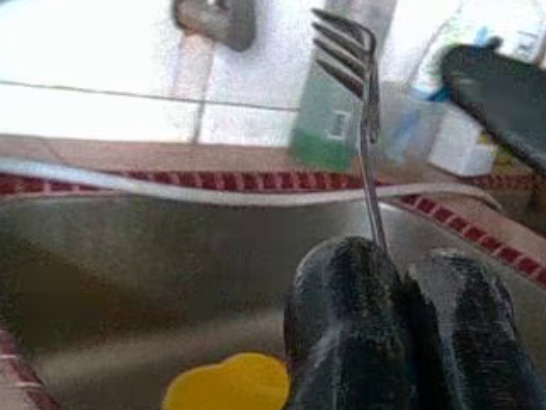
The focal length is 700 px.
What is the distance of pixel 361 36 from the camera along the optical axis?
192 millimetres

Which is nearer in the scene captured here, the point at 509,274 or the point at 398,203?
the point at 509,274

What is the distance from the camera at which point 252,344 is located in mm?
594

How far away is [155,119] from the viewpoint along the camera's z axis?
58.3 centimetres

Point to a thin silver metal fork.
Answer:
(369,89)

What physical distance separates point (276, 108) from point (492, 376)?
1.970 feet

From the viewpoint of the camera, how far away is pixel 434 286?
0.086 meters

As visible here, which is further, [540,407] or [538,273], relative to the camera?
[538,273]

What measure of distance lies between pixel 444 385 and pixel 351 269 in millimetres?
29

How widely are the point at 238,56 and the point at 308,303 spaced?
0.538 meters

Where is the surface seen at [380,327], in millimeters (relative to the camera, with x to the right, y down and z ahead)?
(12, 14, 76)

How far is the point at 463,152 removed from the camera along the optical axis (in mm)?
727

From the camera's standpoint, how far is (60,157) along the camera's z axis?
0.500 meters

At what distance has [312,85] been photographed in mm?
629

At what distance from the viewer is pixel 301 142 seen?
0.641 m

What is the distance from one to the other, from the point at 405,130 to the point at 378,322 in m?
0.627

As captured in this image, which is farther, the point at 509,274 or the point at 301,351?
the point at 509,274

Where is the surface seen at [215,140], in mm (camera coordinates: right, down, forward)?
(-50, -56, 627)
